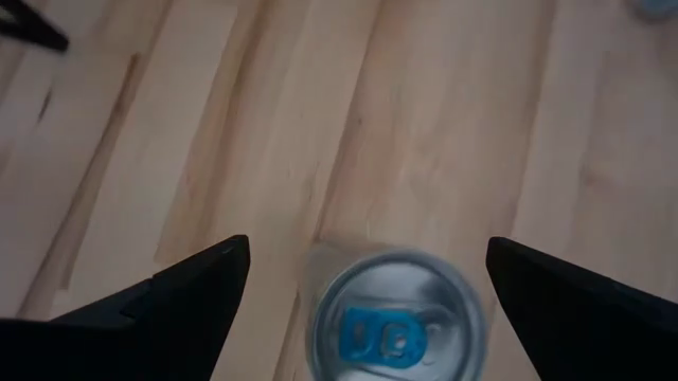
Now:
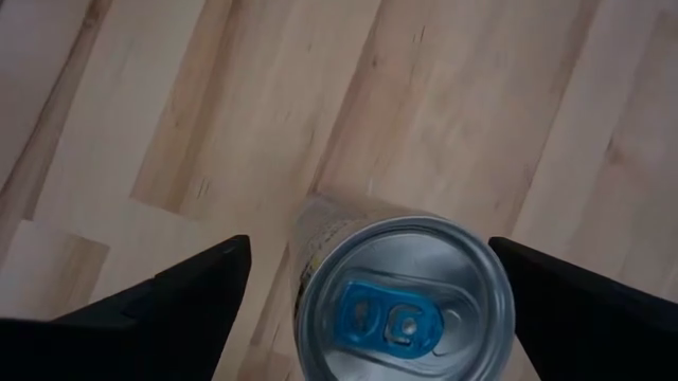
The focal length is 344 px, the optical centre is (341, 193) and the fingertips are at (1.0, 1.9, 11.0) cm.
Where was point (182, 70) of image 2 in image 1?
[195, 144]
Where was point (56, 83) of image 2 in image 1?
[91, 163]
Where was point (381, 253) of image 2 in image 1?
[370, 283]
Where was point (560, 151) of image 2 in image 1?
[538, 181]
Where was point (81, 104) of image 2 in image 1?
[110, 181]
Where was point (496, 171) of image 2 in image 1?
[481, 206]
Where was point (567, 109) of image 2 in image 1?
[537, 144]
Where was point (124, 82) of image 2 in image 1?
[146, 158]
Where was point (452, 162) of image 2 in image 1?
[439, 201]
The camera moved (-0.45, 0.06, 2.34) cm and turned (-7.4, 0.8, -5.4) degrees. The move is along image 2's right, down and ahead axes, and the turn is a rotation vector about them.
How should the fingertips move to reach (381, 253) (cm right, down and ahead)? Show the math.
Match in image 1: (370, 283)
Lens distortion: small
Corrected for the turn = (370, 283) rotated by (7.4, -0.8, 5.4) degrees = (358, 239)
Parallax in x = 358 - 381 = -23 px
Pixels from centre = 358 - 341 = 17 px
Depth = (focal length · move right - pixels from centre · move ahead) / parallax = (344 · (-0.45) - 17 · 2.34) / (-23) = (-154.8 - 39.78) / (-23) = -194.58 / (-23) = 8.5 cm
Right of the camera = (x - centre x) · depth / focal length = (381 - 341) · 8.5 / 344 = 1.0 cm
Down from the camera = (y - centre y) · depth / focal length = (253 - 193) · 8.5 / 344 = 1.5 cm
Offset = (right, down, depth) - fingertips = (1.0, 1.5, 8.5) - (1.0, 1.9, 11.0) = (0.0, -0.4, -2.5) cm
Between the fingers? maybe
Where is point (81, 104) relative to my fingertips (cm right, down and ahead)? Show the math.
Match in image 1: (110, 181)
Lens distortion: small
Corrected for the turn = (110, 181) rotated by (7.4, -0.8, 5.4) degrees = (103, 113)
Parallax in x = 103 - 81 = 22 px
Pixels from centre = 103 - 341 = -238 px
Depth = (focal length · move right - pixels from centre · move ahead) / parallax = (344 · (-0.45) - (-238) · 2.34) / 22 = (-154.8 - (-556.92)) / 22 = 402.12 / 22 = 18.3 cm
Right of the camera ≈ -14.0 cm
Down from the camera ≈ -4.8 cm
Offset = (right, down, depth) - fingertips = (-14.0, -4.8, 18.3) - (1.0, 1.9, 11.0) = (-15.0, -6.7, 7.3) cm
Between the fingers? no
